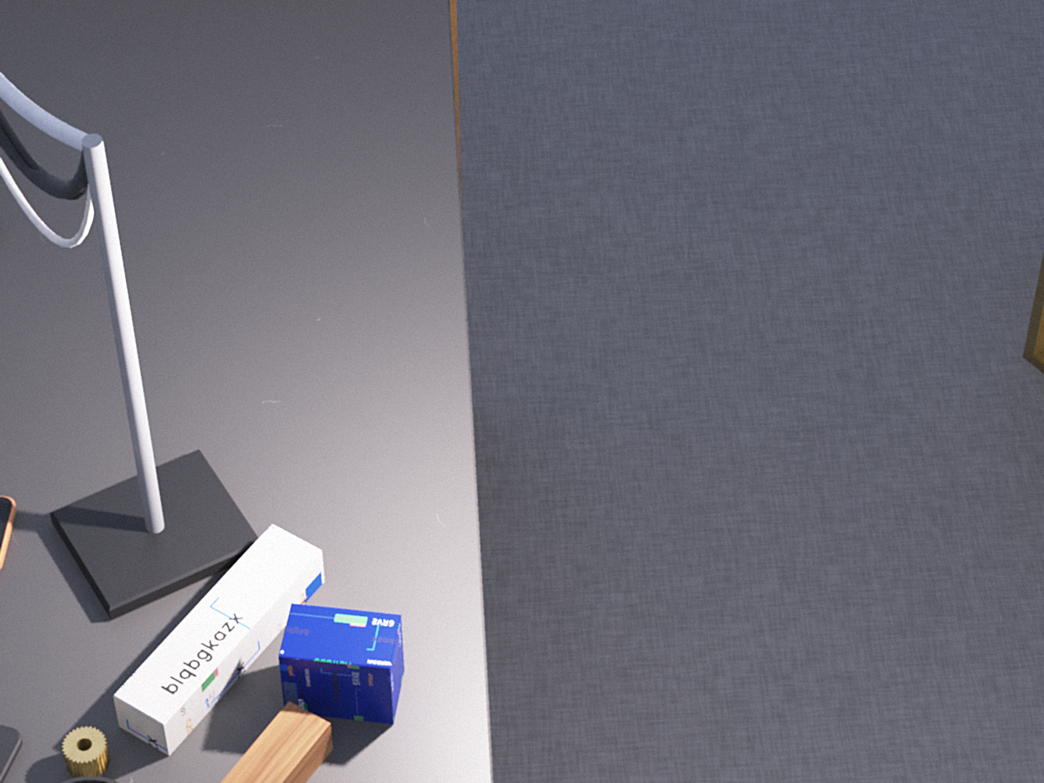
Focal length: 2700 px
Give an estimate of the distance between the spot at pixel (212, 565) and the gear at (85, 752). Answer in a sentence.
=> I get 0.2 metres.
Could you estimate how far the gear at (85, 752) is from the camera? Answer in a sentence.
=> It's roughly 1.9 metres from the lens.
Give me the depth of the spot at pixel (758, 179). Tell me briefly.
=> 3.5 metres.
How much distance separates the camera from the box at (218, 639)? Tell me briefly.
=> Somewhere near 1.9 metres.
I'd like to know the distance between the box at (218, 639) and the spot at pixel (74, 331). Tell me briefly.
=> Around 0.4 metres, point to point.
